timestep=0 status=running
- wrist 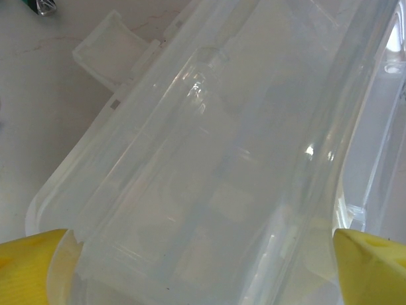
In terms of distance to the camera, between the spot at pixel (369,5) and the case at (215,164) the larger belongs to the spot at pixel (369,5).
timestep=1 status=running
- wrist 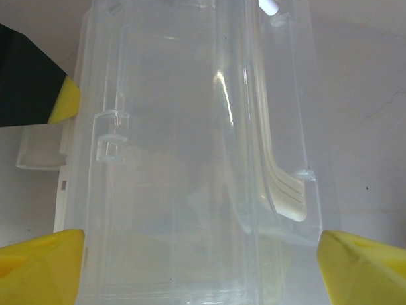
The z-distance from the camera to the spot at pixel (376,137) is 33.0 cm.
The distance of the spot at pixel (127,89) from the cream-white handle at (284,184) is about 20.5 cm.
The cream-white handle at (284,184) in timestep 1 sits 28.8 cm from the camera.
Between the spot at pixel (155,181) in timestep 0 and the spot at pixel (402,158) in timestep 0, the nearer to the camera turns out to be the spot at pixel (155,181) in timestep 0.
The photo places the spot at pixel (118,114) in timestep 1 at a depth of 28.4 cm.
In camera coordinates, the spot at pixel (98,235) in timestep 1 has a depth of 25.1 cm.
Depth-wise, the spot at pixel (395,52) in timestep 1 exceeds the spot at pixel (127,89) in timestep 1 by 7.8 cm.
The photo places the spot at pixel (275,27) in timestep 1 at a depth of 34.6 cm.
